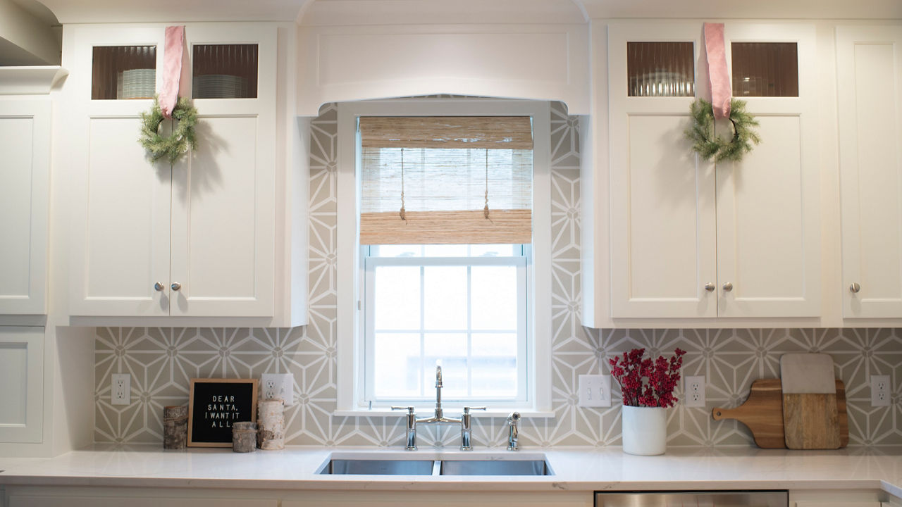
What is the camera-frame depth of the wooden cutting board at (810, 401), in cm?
231.1
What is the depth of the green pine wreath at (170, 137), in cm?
207.6
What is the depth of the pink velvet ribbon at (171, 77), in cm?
209.2
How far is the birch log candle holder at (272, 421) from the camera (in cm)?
227.3
